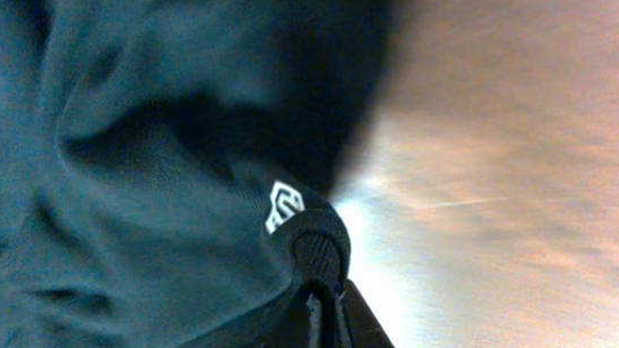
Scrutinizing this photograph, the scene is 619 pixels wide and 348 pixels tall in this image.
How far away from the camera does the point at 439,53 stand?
154mm

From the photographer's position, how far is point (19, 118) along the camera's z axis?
157mm

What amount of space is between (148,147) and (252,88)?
0.047 metres

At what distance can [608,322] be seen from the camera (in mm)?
187

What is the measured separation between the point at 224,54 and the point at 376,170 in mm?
83

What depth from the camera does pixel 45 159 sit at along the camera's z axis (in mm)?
161

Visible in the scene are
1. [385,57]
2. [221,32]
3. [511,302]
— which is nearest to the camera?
[221,32]

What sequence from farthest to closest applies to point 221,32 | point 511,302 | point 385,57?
point 511,302 > point 385,57 > point 221,32

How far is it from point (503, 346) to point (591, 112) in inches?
5.07

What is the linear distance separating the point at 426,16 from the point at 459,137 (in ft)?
0.179

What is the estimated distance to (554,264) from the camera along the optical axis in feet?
0.588

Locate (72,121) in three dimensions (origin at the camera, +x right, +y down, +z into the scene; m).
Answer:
(-0.093, -0.021, 0.148)

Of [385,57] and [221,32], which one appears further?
[385,57]

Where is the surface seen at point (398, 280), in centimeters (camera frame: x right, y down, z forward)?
(4.6, 5.4, 18.8)

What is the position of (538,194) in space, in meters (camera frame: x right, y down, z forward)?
(0.108, 0.010, 0.169)

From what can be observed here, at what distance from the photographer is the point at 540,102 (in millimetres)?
156

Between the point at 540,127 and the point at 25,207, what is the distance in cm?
23.4

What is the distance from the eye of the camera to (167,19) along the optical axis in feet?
0.440

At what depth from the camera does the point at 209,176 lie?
145 mm

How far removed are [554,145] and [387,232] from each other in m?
0.086

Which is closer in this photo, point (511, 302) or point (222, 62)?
point (222, 62)

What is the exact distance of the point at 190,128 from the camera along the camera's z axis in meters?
0.147
